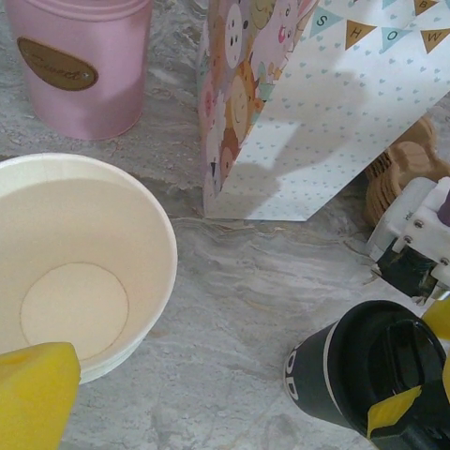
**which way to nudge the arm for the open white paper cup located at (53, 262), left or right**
left

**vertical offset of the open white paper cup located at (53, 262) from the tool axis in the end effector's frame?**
down by 4.5 cm

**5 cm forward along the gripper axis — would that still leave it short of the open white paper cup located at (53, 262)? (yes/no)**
yes

